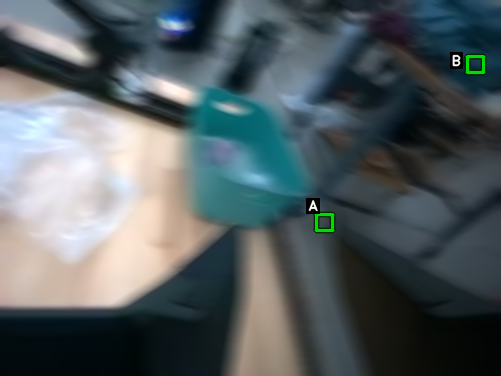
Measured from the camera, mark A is 7.0 feet away.
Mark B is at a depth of 5.0 feet.
